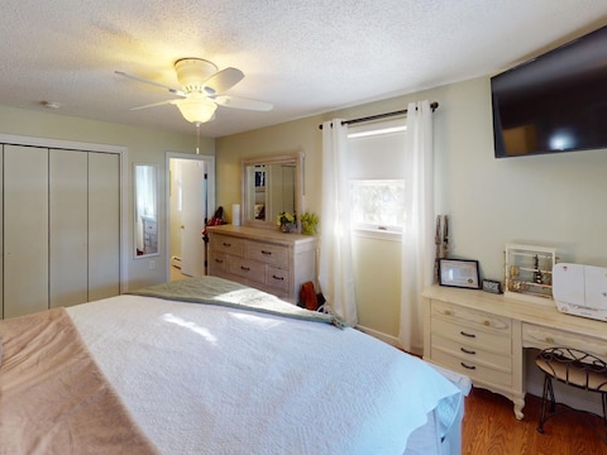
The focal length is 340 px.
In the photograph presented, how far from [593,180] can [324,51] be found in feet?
6.05

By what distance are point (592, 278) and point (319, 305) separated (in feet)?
7.23

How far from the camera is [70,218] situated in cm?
359

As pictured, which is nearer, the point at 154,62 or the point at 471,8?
the point at 471,8

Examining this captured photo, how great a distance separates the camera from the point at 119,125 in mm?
3891

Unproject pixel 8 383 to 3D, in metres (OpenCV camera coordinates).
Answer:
(-1.08, 0.57, 1.14)

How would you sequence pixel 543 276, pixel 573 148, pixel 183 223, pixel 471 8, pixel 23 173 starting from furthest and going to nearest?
1. pixel 183 223
2. pixel 23 173
3. pixel 543 276
4. pixel 573 148
5. pixel 471 8

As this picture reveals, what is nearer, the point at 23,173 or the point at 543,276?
the point at 543,276

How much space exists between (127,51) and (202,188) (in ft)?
10.1

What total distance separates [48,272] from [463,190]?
414cm

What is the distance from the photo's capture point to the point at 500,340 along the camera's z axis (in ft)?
7.61

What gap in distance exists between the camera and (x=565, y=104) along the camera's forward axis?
2060 millimetres

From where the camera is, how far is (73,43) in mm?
1854

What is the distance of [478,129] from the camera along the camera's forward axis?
8.89 feet

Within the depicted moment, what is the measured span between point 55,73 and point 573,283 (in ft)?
12.2

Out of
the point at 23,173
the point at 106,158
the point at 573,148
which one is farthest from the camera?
the point at 106,158

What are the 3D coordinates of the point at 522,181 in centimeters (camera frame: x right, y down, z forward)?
(152, -32, 255)

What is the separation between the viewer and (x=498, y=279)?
2.68 meters

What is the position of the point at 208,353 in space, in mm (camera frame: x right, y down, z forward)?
(-426, 553, 1461)

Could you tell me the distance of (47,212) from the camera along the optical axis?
342 cm

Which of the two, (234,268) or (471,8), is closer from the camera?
(471,8)

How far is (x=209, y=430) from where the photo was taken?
990 millimetres

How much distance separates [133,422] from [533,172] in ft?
9.03
